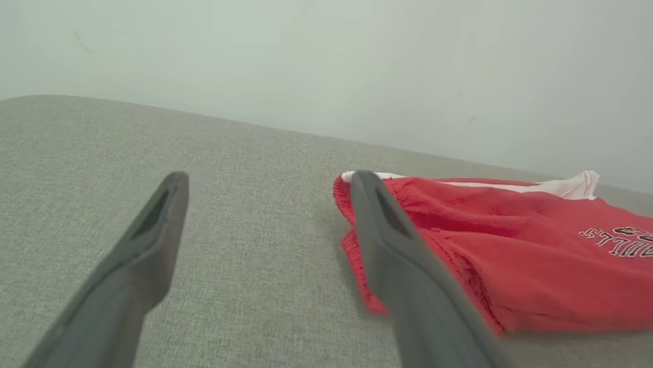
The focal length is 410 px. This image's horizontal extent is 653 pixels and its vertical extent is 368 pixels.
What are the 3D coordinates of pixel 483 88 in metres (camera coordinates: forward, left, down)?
(0.610, -0.226, -0.139)

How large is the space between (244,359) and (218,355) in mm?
14

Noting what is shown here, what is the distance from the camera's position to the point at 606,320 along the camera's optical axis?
24.7 cm

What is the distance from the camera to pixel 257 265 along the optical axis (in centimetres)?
24.7

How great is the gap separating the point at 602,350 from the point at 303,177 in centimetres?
23.1

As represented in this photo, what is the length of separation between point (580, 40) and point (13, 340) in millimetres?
704

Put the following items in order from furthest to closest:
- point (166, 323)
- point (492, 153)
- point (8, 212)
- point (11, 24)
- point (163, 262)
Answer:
point (492, 153)
point (11, 24)
point (8, 212)
point (166, 323)
point (163, 262)

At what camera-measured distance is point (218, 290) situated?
226 millimetres

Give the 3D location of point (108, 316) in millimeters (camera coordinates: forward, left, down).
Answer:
(63, 37, 23)

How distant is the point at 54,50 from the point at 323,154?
0.438 metres

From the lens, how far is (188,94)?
57.0cm

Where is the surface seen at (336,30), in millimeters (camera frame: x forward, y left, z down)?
(551, -14, -212)

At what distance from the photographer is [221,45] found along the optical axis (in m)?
0.542

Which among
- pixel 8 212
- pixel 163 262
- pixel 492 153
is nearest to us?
pixel 163 262

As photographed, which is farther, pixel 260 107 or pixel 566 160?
pixel 566 160

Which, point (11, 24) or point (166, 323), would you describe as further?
point (11, 24)

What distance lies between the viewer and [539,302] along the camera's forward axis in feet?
0.741

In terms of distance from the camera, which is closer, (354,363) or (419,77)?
(354,363)

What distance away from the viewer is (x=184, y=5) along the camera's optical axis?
51.2cm

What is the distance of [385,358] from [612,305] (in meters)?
0.137

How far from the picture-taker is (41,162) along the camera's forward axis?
11.41 inches

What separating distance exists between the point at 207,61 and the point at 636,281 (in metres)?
0.514

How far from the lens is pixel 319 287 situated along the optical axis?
24.6 cm
